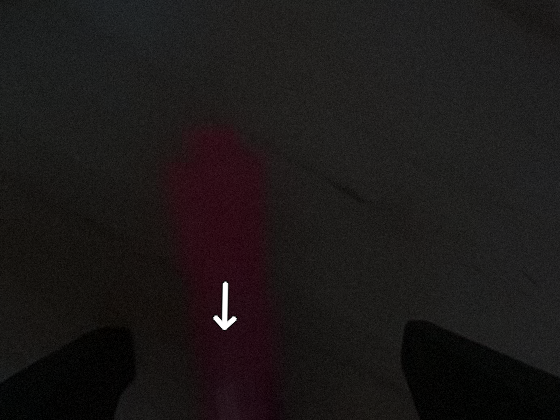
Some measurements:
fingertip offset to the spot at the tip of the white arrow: left by 0.8cm, up by 0.9cm, back by 1.1cm
